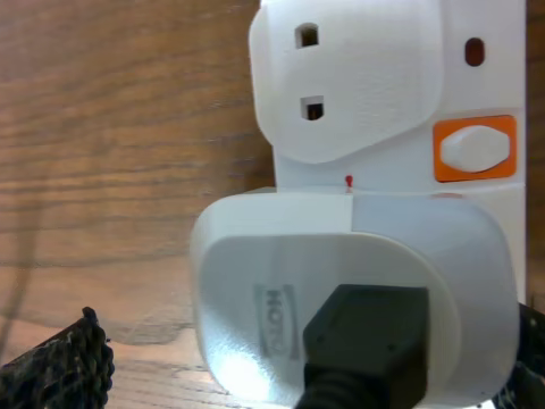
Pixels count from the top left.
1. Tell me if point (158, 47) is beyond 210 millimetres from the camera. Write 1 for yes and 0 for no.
0
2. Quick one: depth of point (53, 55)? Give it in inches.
roughly 6.1 inches
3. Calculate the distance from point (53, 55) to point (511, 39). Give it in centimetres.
roughly 16.5 centimetres
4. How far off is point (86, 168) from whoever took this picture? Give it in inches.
roughly 6.2 inches
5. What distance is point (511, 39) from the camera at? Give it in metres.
roughly 0.087 metres
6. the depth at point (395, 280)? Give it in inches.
roughly 2.6 inches
